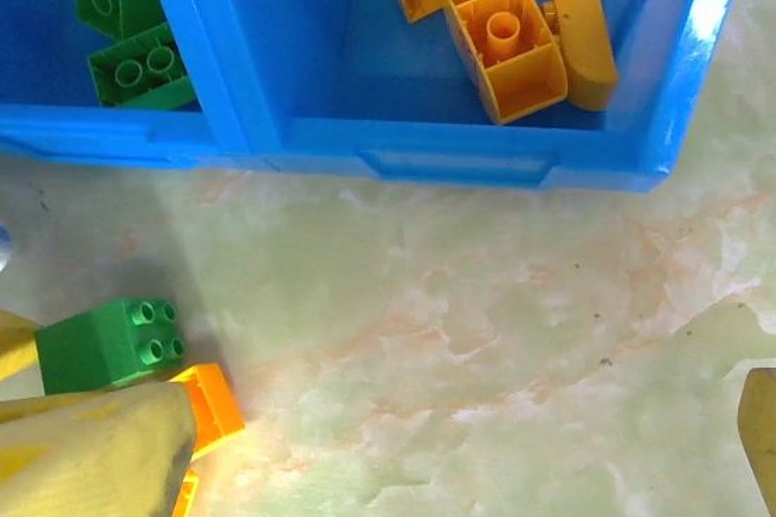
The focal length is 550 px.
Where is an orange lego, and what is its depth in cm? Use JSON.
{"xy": [214, 405], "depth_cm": 21.8}
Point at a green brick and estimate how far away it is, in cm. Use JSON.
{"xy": [117, 343], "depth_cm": 21.5}
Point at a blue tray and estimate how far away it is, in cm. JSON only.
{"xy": [314, 78], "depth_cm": 22.7}
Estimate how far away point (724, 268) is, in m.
0.235
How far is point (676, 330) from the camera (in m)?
0.231
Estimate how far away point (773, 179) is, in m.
0.242
